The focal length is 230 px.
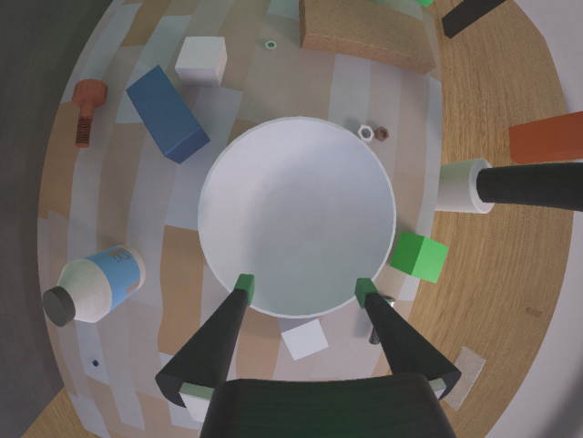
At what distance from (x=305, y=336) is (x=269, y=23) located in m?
0.387

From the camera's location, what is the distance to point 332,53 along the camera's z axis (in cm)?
25.2

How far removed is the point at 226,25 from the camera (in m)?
0.227

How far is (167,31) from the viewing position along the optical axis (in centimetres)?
21.4

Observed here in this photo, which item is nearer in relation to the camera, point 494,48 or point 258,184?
point 258,184

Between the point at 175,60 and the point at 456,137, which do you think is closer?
the point at 175,60

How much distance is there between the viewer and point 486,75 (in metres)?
1.173

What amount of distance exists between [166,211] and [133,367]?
24.0 centimetres

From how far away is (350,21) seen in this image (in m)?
0.219

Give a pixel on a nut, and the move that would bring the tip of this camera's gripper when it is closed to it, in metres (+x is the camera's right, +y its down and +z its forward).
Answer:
(367,131), offset (0.082, -0.152, 0.102)

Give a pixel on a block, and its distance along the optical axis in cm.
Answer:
(302, 336), 22.6 cm

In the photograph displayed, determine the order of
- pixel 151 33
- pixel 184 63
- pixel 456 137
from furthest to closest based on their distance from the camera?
pixel 456 137 → pixel 151 33 → pixel 184 63

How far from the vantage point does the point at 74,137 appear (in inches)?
8.04

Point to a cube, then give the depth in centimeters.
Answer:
(419, 256), 23.6 centimeters

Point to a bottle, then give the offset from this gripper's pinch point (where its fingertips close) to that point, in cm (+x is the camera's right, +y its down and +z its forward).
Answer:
(94, 286), offset (-17.3, 0.9, -1.9)

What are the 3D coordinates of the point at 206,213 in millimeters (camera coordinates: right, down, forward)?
(-72, -4, 191)

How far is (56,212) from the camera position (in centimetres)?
20.6

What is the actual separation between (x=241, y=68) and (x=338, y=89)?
12.1 cm

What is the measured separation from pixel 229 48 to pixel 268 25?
0.065 m

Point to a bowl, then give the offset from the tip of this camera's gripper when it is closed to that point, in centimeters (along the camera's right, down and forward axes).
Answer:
[297, 215], offset (-0.4, -5.0, 9.6)

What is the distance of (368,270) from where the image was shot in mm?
218

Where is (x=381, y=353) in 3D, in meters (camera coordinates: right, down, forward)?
(0.134, 0.201, 0.293)
